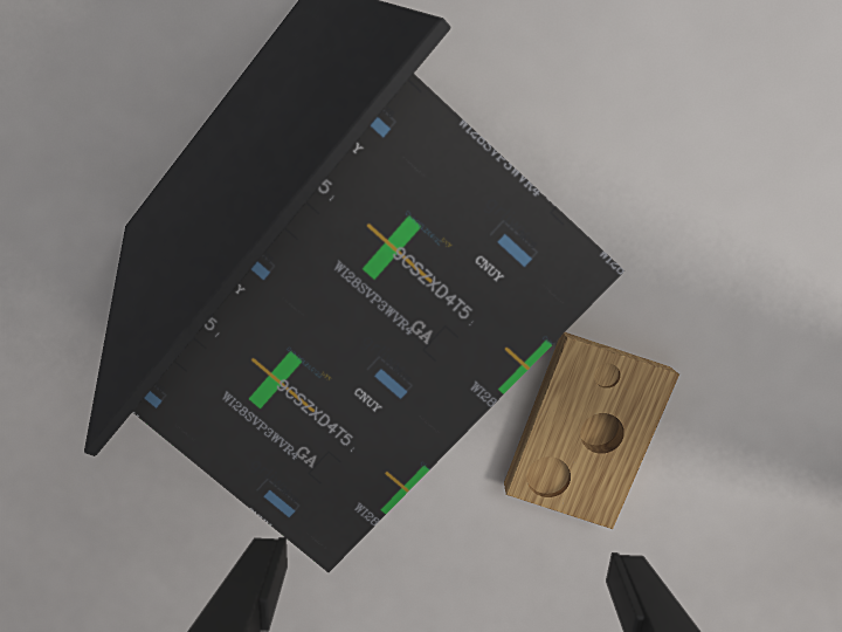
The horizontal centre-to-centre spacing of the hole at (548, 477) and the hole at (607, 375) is 6.6 cm.
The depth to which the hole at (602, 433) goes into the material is 1.1 cm.
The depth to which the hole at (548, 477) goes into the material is 0.4 cm.
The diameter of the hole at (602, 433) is 2.3 cm.
